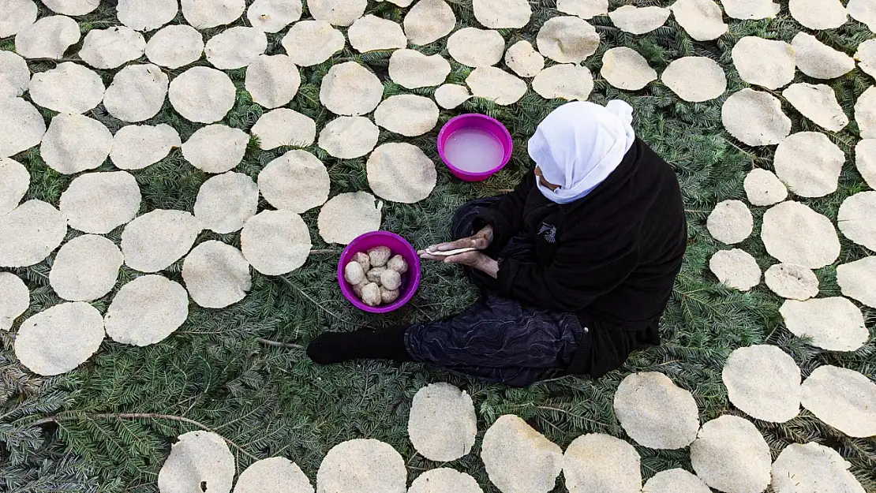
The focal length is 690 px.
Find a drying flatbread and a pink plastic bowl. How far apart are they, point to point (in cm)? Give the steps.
Drying flatbread: pixel (60, 338), depth ≈ 191.3 cm
Pink plastic bowl: pixel (396, 249), depth ≈ 201.5 cm
Gap across the image ≈ 95.8 cm
Depth gap = 201.5 − 191.3 = 10.2 cm
Straight-line distance = √(gap across the image² + depth gap²) = √(95.8² + 10.2²) = 96.3 cm
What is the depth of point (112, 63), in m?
2.290
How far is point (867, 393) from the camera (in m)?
1.927
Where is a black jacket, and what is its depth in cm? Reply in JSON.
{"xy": [599, 255], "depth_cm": 160.6}
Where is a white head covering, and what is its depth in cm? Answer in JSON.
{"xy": [581, 146], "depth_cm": 150.7}
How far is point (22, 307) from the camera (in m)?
1.948
